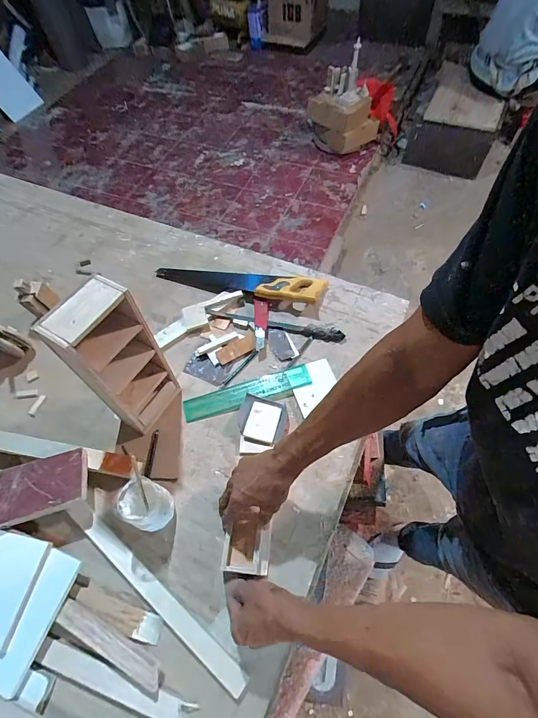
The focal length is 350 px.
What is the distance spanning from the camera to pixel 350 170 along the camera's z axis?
2.01m

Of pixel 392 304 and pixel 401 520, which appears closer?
pixel 392 304

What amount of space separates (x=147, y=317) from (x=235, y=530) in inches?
19.93

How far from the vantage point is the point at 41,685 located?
1.539 ft

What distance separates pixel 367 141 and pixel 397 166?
0.23m

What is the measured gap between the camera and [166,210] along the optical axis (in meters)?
2.10

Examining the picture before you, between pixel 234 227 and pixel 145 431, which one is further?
pixel 234 227

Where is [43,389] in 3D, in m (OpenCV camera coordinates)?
(-0.469, 0.063, 0.731)

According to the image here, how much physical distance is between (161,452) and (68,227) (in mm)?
757

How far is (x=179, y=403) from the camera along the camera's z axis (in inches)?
27.26

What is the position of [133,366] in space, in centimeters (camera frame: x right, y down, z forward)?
(-22.6, 1.3, 58.8)

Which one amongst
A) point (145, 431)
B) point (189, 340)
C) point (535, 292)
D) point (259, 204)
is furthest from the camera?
point (259, 204)

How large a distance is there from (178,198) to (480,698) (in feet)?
7.67

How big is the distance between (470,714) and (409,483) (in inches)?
42.90

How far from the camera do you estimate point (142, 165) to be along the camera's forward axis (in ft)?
7.79

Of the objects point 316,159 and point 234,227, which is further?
point 316,159

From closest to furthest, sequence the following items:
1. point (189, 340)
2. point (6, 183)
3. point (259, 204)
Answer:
point (189, 340) → point (6, 183) → point (259, 204)

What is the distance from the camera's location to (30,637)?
0.49 m

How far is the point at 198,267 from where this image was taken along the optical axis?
89.3cm

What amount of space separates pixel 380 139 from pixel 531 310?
7.621ft

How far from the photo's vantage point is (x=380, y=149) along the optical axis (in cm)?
210.5

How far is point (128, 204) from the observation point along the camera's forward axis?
2240 mm

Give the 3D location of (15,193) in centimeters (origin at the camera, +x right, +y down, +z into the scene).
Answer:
(-82.1, -53.6, 114.0)
